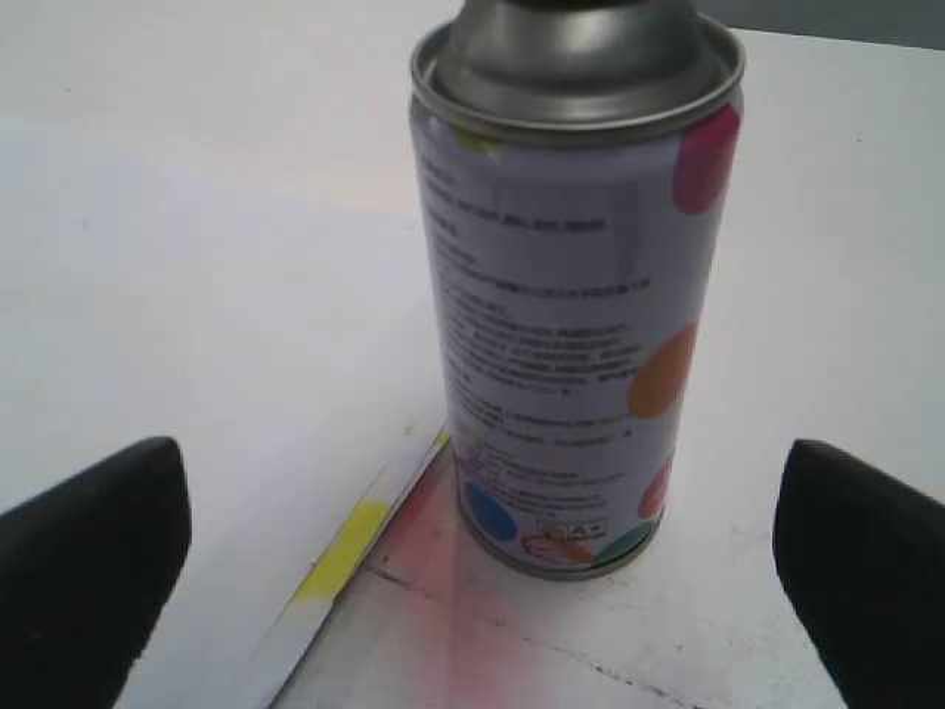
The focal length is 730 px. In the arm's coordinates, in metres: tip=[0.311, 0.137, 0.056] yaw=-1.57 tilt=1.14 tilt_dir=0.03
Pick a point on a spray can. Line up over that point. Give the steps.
Spray can: pixel (569, 282)
Where the gripper would land: (493, 693)
Offset right in the picture ≈ 0.017 m
Offset up in the picture ≈ 0.032 m
Picture right, in the arm's axes = (cos(yaw), sin(yaw)) = (cos(-1.57), sin(-1.57)) = (0.001, -1.000)
Picture up, in the arm's axes = (-sin(yaw), cos(yaw)) = (1.000, 0.001)
Move = offset right · picture right + offset up · picture up = 0.017 · (0.001, -1.000) + 0.032 · (1.000, 0.001) = (0.032, -0.017) m
Target = tip + move = (0.311, 0.137) + (0.032, -0.017) = (0.343, 0.120) m
Length of the move = √(0.032² + (-0.017)²) = 0.036 m
Already lined up (within 0.02 m)? 0.036 ≥ 0.02, so no
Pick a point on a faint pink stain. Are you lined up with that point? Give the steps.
Faint pink stain: pixel (488, 622)
Where the gripper would land: (493, 693)
Offset right in the picture ≈ -0.001 m
Offset up in the picture ≈ 0.017 m
Picture right, in the arm's axes = (cos(yaw), sin(yaw)) = (cos(-1.57), sin(-1.57)) = (0.001, -1.000)
Picture up, in the arm's axes = (-sin(yaw), cos(yaw)) = (1.000, 0.001)
Move = offset right · picture right + offset up · picture up = -0.001 · (0.001, -1.000) + 0.017 · (1.000, 0.001) = (0.017, 0.001) m
Target = tip + move = (0.311, 0.137) + (0.017, 0.001) = (0.328, 0.138) m
Length of the move = √(0.017² + 0.001²) = 0.017 m
Lined up (within 0.02 m)? 0.017 < 0.02, so yes
